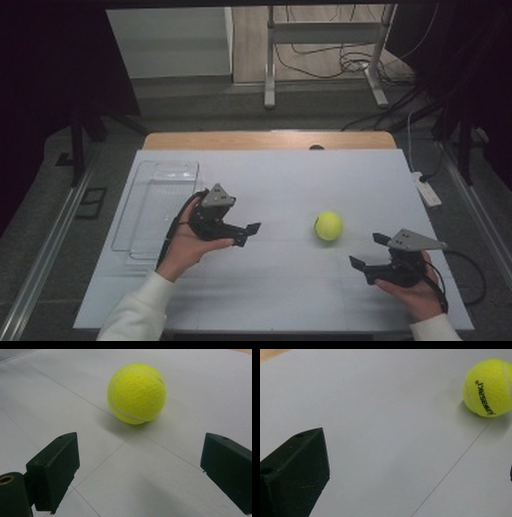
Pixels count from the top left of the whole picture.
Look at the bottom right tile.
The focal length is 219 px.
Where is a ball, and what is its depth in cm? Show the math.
Pixel: (493, 386)
Endpoints: (492, 358), (492, 417)
Size in the image = 417 - 358 = 59 px
True size ≈ 6.4 cm
Distance = focal length * true size / size in the image = 219 * 6.4 / 59 = 23.8 cm
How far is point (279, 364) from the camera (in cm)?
30.7
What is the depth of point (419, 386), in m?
0.302
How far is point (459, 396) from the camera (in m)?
0.298
